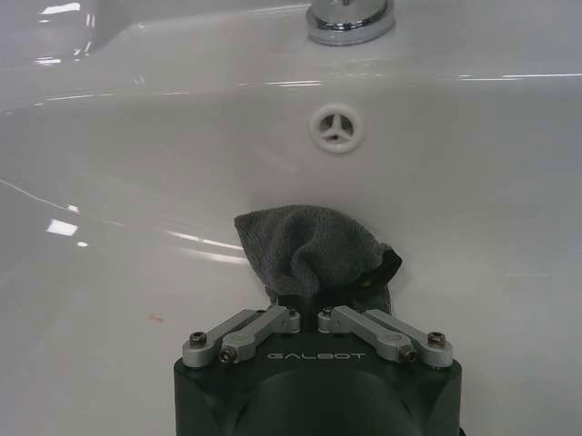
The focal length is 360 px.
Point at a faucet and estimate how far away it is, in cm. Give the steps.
Location: (349, 19)
Endpoints: (307, 23), (394, 23)
Span in pixels = 394 - 307 = 87 px
True span ~ 4.8 cm
Depth = focal length * true span / span in pixels = 360 * 4.8 / 87 = 19.9 cm
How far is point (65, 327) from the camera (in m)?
0.256
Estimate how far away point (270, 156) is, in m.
0.210
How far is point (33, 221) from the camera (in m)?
0.278
